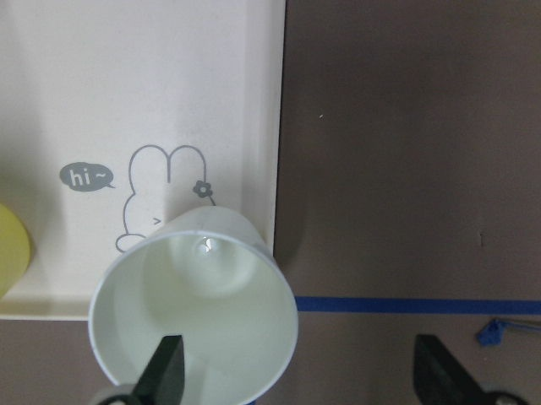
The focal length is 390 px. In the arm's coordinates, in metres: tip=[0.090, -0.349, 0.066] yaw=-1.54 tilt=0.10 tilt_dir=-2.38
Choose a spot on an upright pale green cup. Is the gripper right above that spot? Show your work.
Upright pale green cup: at (195, 329)
Where the gripper would land: (285, 275)
Error right in the image: about -0.049 m
Error up in the image: about -0.013 m
Image right, in the arm's axes = (cos(yaw), sin(yaw)) = (cos(-1.54), sin(-1.54)) = (0.031, -1.000)
Image up, in the arm's axes = (-sin(yaw), cos(yaw)) = (1.000, 0.031)
Move = error right * image right + error up * image up = -0.049 * (0.031, -1.000) + (-0.013) * (1.000, 0.031) = (-0.015, 0.049) m
Target = tip + move = (0.090, -0.349) + (-0.015, 0.049) = (0.075, -0.300) m
Length of the move = sqrt((-0.015)^2 + 0.049^2) = 0.051 m
Lined up (within 0.02 m)? 0.051 >= 0.02, so no
